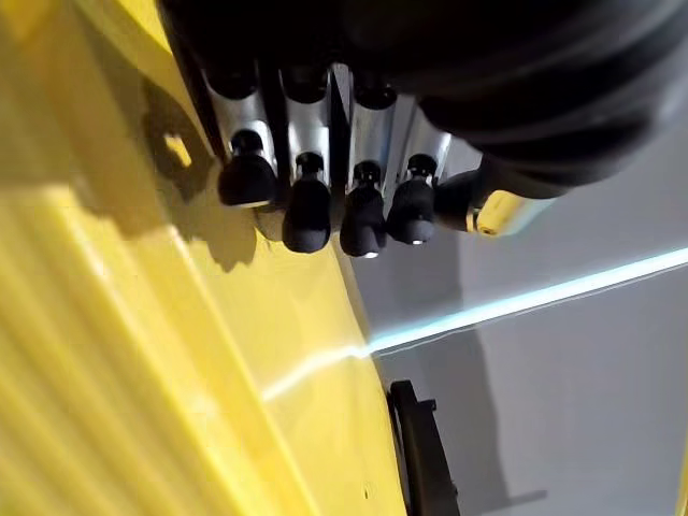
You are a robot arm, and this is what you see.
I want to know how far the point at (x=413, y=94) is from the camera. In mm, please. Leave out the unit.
61

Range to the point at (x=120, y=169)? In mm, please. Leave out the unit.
88

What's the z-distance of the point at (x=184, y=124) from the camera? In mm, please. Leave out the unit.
117

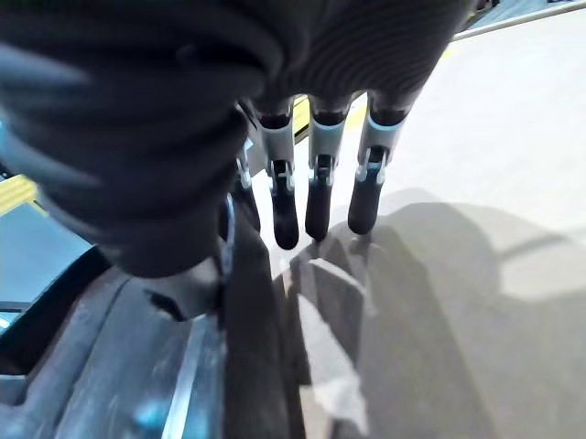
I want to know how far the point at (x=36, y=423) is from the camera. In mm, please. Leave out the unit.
94

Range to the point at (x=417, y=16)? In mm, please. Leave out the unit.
61

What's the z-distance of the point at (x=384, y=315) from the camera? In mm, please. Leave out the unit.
92

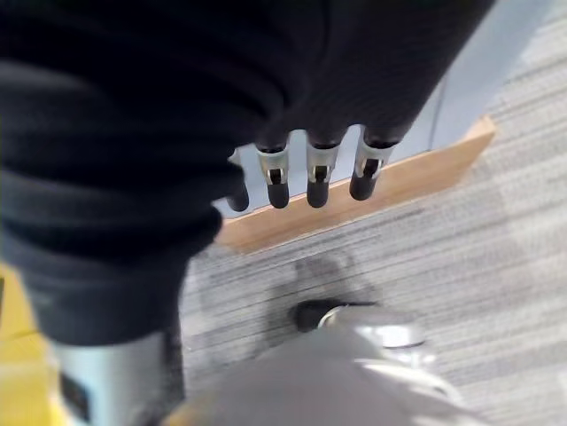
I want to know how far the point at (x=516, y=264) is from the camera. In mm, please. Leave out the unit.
538

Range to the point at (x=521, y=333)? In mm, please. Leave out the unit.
510

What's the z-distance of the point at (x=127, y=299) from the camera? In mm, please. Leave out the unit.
64

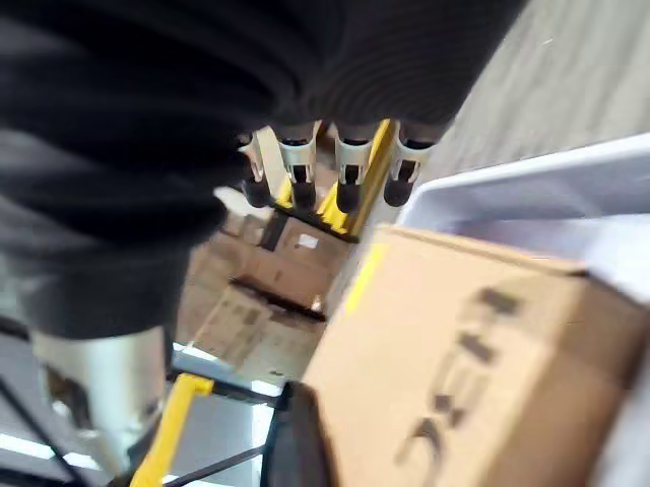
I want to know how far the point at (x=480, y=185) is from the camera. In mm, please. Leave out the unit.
331

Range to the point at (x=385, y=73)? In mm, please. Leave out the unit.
68

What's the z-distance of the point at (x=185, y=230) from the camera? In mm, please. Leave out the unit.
61

